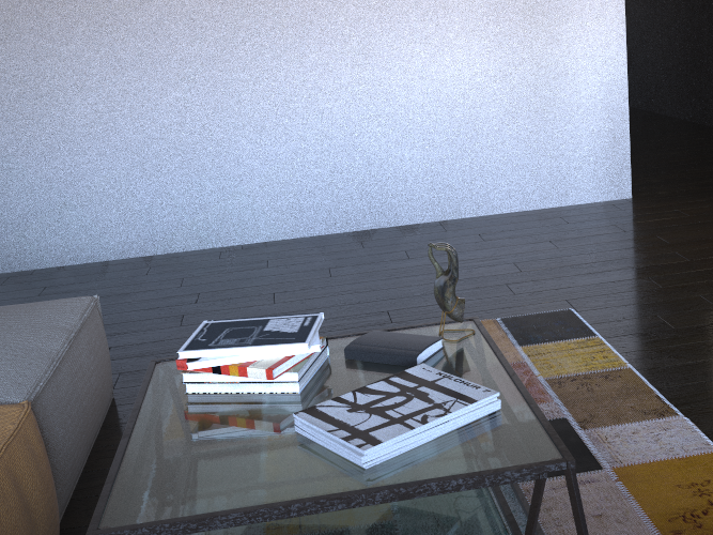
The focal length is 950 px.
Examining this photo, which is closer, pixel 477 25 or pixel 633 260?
pixel 633 260

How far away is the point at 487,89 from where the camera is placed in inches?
195

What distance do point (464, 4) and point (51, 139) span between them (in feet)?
7.21

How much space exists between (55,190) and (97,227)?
27 centimetres

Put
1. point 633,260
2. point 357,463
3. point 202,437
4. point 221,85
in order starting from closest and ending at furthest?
point 357,463 → point 202,437 → point 633,260 → point 221,85

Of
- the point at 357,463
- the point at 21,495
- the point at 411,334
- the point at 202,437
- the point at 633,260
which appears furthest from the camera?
the point at 633,260

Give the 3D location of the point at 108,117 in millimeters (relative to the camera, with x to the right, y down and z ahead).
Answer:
(-1241, -756, 4842)

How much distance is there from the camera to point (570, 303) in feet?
11.6

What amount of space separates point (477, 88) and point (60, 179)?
7.17 feet

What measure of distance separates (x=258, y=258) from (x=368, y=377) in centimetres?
284

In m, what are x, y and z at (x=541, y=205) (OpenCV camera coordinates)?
(1.01, -0.34, 5.14)

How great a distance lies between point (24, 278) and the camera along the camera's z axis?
4.83 metres

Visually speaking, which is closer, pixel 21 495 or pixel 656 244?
pixel 21 495

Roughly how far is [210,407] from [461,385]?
50 centimetres

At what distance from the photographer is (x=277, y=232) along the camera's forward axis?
5058 mm

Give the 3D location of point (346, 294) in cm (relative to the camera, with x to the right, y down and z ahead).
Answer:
(-4, 11, 396)

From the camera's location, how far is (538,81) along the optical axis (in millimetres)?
4967

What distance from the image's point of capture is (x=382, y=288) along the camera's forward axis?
3.99m

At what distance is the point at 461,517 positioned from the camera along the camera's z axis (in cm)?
178

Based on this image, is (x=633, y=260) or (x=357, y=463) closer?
(x=357, y=463)

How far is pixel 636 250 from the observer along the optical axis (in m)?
4.13

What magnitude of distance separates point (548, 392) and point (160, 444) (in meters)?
1.35

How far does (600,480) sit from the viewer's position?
2.22 meters
